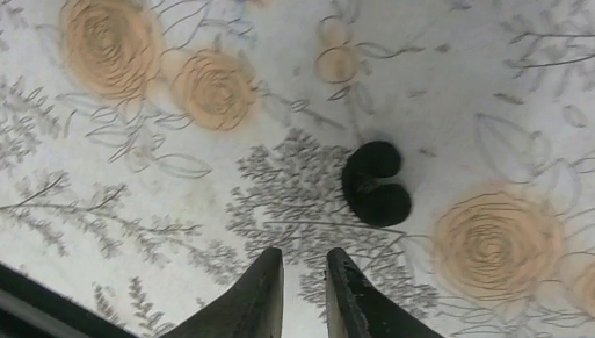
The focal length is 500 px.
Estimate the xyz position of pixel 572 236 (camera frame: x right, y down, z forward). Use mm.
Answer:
(86, 21, 153)

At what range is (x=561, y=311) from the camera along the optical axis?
161 mm

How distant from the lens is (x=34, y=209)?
0.208 metres

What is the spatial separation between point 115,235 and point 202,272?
0.039 m

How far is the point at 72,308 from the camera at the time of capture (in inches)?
8.69

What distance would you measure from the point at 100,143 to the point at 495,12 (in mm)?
142

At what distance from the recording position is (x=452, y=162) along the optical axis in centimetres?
15.7

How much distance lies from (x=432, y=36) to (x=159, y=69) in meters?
0.090

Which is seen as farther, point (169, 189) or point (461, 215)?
point (169, 189)

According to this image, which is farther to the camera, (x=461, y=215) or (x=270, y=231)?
(x=270, y=231)

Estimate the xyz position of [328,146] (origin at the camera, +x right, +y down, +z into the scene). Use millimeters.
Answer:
(10, -7, 166)

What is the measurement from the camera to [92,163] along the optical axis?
0.633 ft

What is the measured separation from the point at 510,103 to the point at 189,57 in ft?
0.337

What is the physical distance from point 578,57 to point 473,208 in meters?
0.053

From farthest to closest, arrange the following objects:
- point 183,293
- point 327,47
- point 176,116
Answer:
point 183,293 → point 176,116 → point 327,47

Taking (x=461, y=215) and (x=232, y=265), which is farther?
(x=232, y=265)

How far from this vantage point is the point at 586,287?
15.7cm

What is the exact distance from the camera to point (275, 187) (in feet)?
0.577

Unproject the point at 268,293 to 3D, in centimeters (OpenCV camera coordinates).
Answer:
(-0.6, 2.7, 10.9)

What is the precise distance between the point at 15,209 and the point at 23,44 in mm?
69

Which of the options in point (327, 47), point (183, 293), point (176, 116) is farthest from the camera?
point (183, 293)

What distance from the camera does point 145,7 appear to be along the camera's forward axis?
169 mm

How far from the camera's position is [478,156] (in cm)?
15.4
